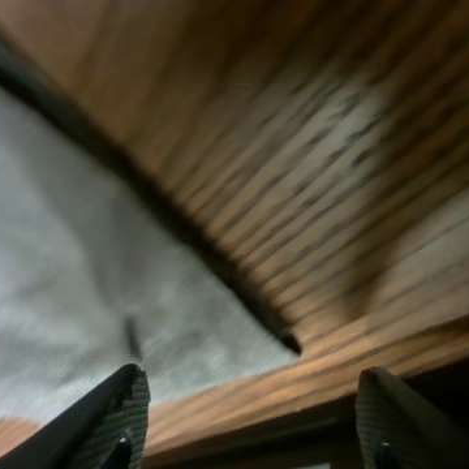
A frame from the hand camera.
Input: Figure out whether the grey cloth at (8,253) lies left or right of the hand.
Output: The answer is left.
